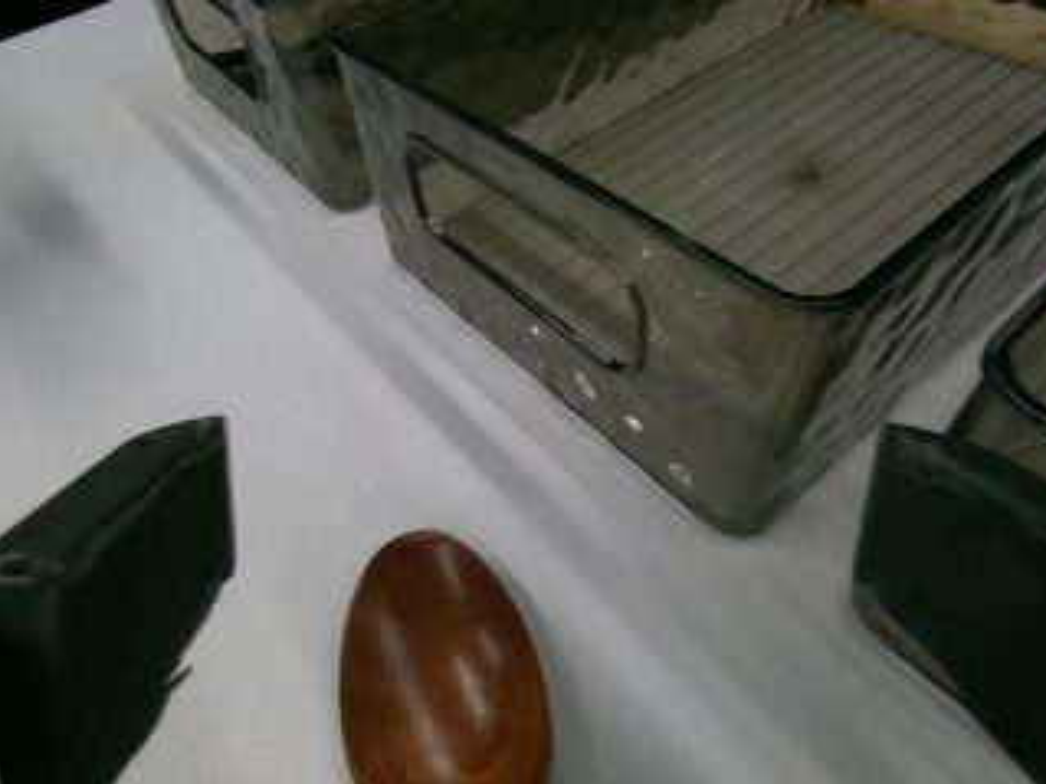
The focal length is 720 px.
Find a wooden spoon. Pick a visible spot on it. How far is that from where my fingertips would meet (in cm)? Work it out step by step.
Where the fingertips would meet: pixel (527, 435), depth: about 11.2 cm
Wooden spoon: pixel (444, 697), depth: about 13.2 cm
Forward = object depth - fingertip depth = 13.2 - 11.2 = 2.0 cm
Right of the fingertips: about -1.4 cm
Down from the fingertips: about 5.0 cm
Distance = sqrt(forward^2 + right^2 + down^2) = sqrt(2.0^2 + (-1.4)^2 + 5.0^2) = 5.6 cm
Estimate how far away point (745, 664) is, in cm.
14.7
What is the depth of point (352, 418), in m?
0.20
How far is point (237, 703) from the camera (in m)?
0.16
